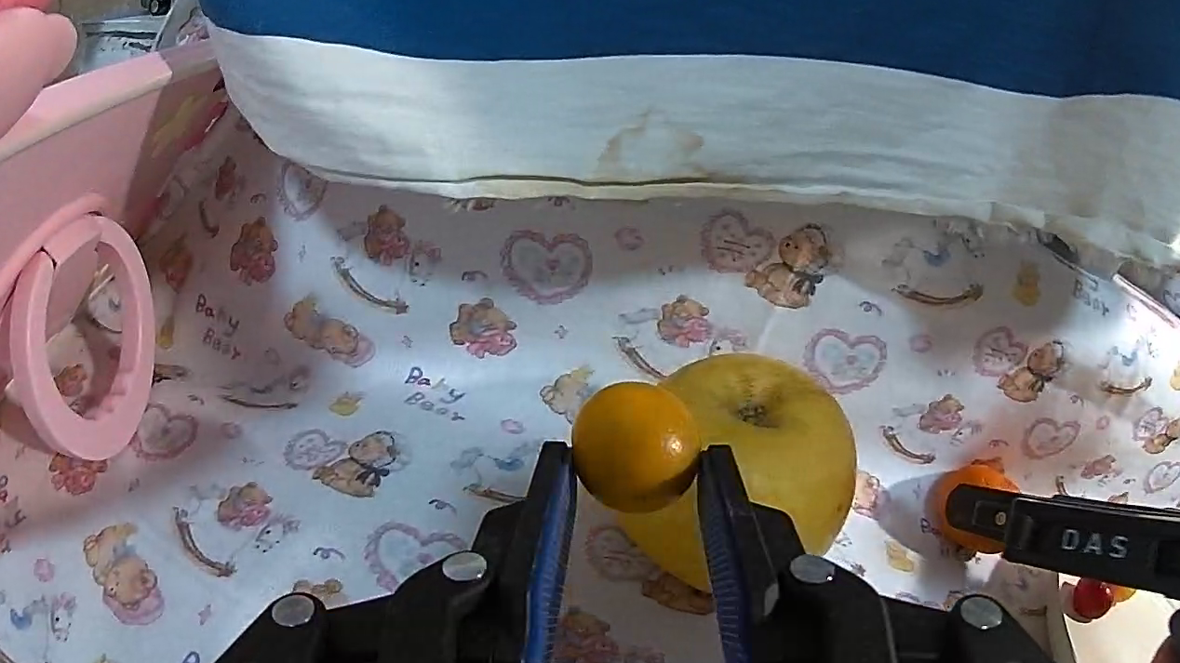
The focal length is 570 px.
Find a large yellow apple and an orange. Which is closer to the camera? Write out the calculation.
Large yellow apple: at (790, 440), depth ≈ 16.6 cm
Orange: at (635, 440), depth ≈ 11.2 cm
Comparison: 11.2 < 16.6
Answer: orange
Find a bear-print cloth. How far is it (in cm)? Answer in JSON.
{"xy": [371, 360], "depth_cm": 24.9}
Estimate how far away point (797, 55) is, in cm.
14.4
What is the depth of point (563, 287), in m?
0.228
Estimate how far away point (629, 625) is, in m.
0.171
